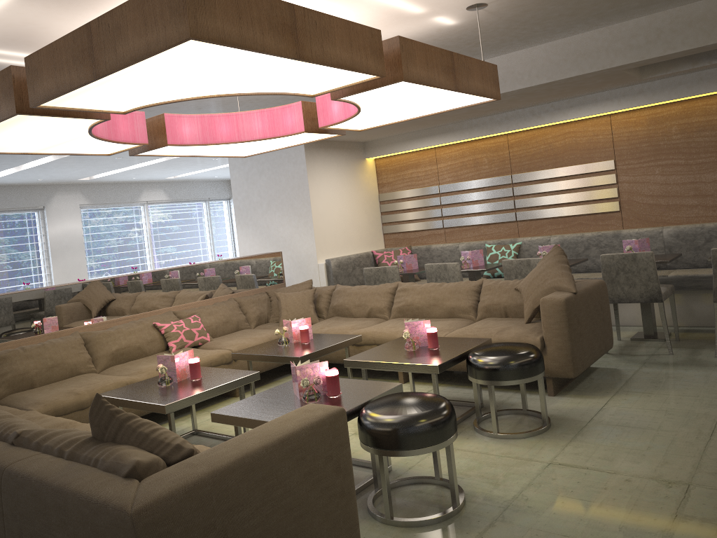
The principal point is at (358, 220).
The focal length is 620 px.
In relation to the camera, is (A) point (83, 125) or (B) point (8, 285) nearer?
(A) point (83, 125)

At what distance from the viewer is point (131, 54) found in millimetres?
2256

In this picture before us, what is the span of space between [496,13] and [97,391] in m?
3.53

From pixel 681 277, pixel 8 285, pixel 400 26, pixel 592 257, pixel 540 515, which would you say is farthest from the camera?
pixel 8 285

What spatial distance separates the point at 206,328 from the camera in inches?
200

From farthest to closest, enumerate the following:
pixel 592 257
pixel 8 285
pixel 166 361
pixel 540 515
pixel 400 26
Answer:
pixel 8 285 > pixel 592 257 > pixel 400 26 > pixel 166 361 > pixel 540 515

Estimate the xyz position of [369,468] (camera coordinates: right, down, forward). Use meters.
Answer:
(0.05, 1.23, 3.08)

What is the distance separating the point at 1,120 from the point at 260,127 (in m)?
1.88

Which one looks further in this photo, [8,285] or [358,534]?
[8,285]

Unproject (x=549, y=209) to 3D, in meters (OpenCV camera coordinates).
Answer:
(1.99, -0.11, 6.45)

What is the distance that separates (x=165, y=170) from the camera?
10.9 metres

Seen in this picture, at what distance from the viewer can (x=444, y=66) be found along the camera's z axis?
341 cm

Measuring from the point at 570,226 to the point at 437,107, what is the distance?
294 centimetres

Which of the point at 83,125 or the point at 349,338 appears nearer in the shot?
the point at 83,125

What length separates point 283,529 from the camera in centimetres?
176

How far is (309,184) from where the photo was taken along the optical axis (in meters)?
6.78

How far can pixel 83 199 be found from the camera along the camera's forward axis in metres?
11.5

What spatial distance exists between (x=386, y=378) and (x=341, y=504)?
9.24 ft

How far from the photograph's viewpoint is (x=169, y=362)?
3643 millimetres

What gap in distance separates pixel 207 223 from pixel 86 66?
11.6 meters

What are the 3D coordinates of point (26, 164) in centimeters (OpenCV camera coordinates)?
(-471, -78, 877)

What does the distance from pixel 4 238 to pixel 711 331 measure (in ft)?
34.2

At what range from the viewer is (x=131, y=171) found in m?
10.5
